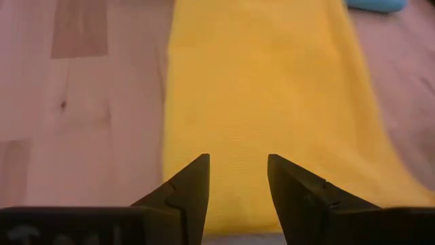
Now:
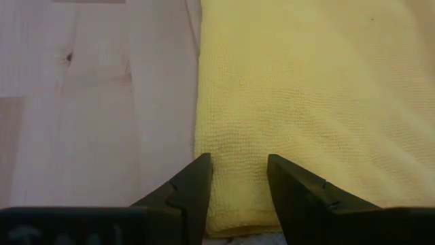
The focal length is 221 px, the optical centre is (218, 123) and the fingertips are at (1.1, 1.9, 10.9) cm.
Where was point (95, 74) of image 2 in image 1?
[83, 117]
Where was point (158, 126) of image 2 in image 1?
[130, 157]
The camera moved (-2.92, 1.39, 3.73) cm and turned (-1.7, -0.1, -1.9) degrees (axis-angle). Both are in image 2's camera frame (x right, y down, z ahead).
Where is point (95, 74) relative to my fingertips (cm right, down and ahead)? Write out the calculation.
Match in image 1: (83, 117)
Lens distortion: small
Without the rotation = (83, 117) rotated by (1.7, 0.1, 1.9) degrees = (84, 106)
Shift in y = 106 - 74 = 32 px
Pixels from centre = 106 - 123 = -17 px
Depth = (focal length * move down - pixels from centre * move ahead) / shift = (221 * 1.39 - (-17) * 3.73) / 32 = (307.19 - (-63.41)) / 32 = 370.6 / 32 = 11.6 cm
Right of the camera = (x - centre x) * depth / focal length = (95 - 218) * 11.6 / 221 = -6.5 cm
Down from the camera = (y - centre y) * depth / focal length = (74 - 123) * 11.6 / 221 = -2.6 cm
From the fingertips = (right, down, depth) - fingertips = (-6.5, -2.6, 11.6) - (1.1, 1.9, 10.9) = (-7.6, -4.5, 0.7) cm
Is that point where the fingertips would close? no
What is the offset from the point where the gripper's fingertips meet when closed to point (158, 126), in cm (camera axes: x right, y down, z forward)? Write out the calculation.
Match in image 1: (130, 157)
Lens distortion: small
Without the rotation = (130, 157) rotated by (1.7, 0.1, 1.9) degrees = (130, 147)
Shift in x = 130 - 158 = -28 px
Pixels from centre = 130 - 218 = -88 px
Depth = (focal length * move right - pixels from centre * move ahead) / shift = (221 * (-2.92) - (-88) * 3.73) / (-28) = (-645.32 - (-328.24)) / (-28) = -317.08 / (-28) = 11.3 cm
Right of the camera = (x - centre x) * depth / focal length = (158 - 218) * 11.3 / 221 = -3.1 cm
Down from the camera = (y - centre y) * depth / focal length = (126 - 123) * 11.3 / 221 = 0.2 cm
From the fingertips = (right, down, depth) - fingertips = (-3.1, 0.2, 11.3) - (1.1, 1.9, 10.9) = (-4.2, -1.7, 0.4) cm
Is that point where the fingertips would close? maybe
